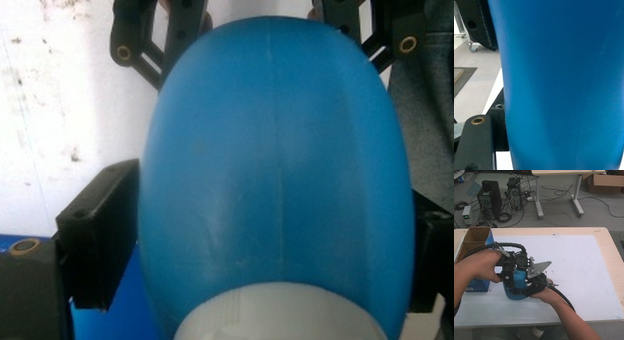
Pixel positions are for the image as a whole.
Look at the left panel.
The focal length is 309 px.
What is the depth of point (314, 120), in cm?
6.3
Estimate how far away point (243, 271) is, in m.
0.060
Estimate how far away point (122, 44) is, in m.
0.105
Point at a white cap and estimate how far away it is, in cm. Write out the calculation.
Position in the image: (278, 315)
Edges: (192, 310), (365, 310)
Size in pixels = 365 - 192 = 173 px
Physical size ≈ 3.2 cm
Depth = focal length · physical size / size in pixels = 309 · 3.2 / 173 = 5.7 cm
